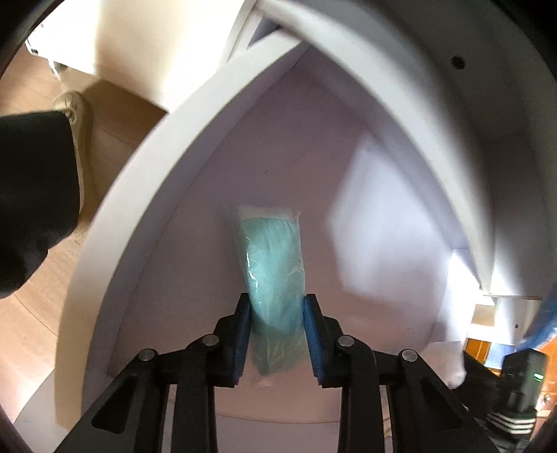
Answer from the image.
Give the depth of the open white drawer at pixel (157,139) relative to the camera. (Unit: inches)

Approximately 2.8 in

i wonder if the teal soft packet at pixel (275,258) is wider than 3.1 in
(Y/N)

N

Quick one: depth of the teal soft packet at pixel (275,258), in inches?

Approximately 4.6 in

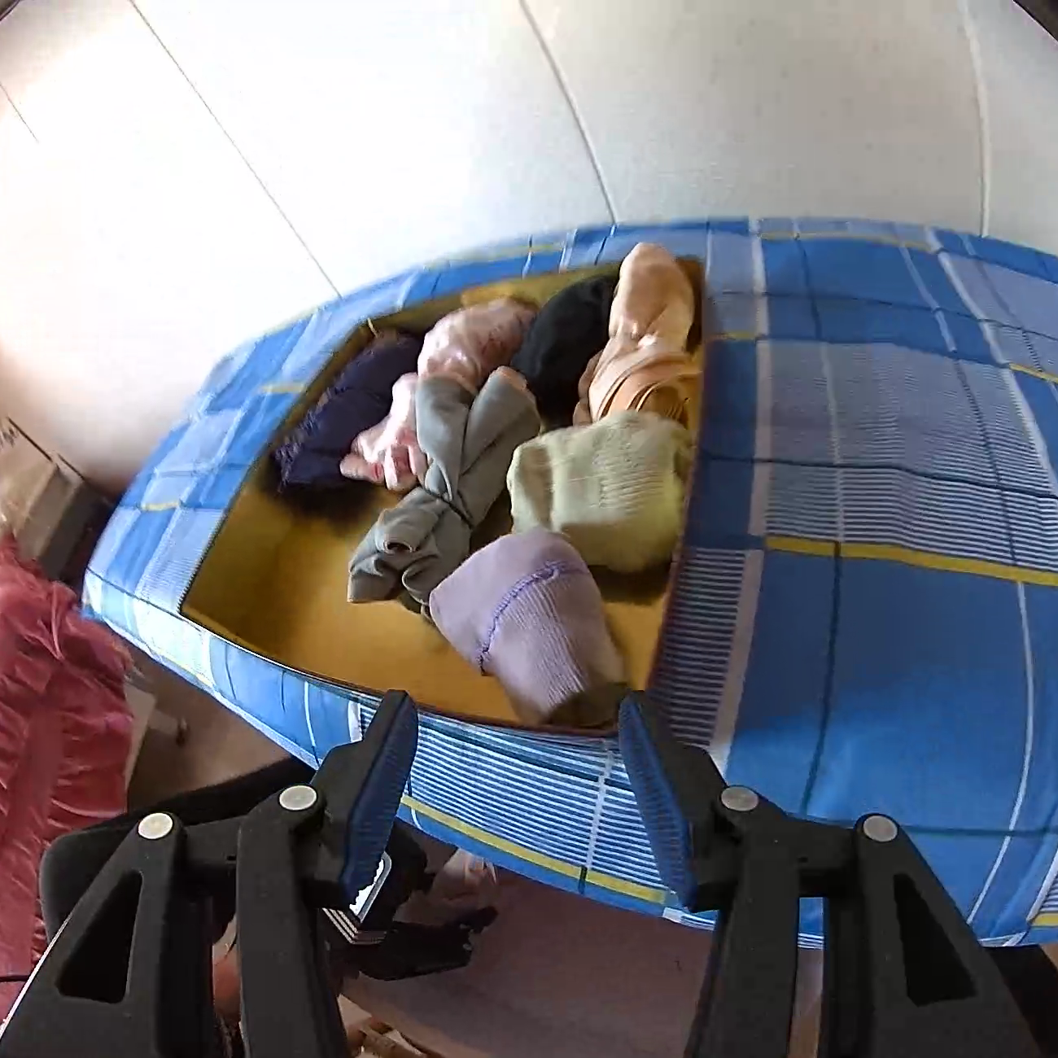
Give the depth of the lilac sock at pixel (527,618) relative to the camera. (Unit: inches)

Approximately 6.4 in

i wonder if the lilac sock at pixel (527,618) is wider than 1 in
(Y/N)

Y

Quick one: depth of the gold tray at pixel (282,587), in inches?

Approximately 12.3 in

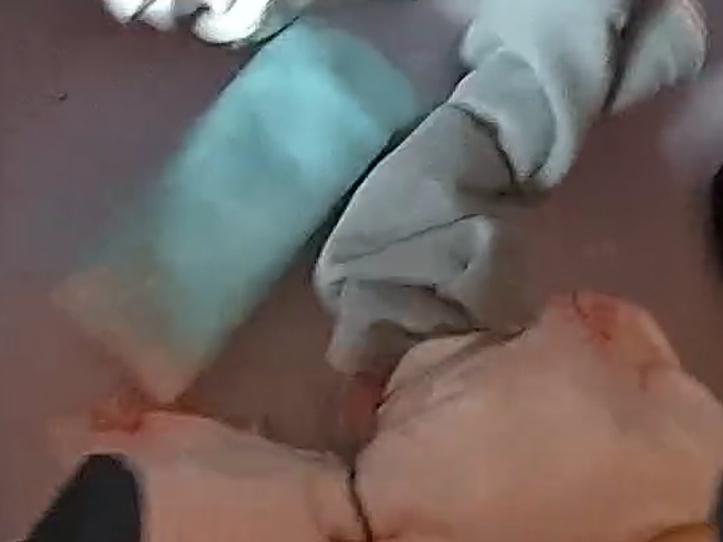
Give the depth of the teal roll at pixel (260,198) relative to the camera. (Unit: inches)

Approximately 8.7 in

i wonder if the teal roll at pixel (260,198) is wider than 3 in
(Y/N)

N

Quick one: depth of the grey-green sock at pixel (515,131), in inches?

Approximately 8.9 in

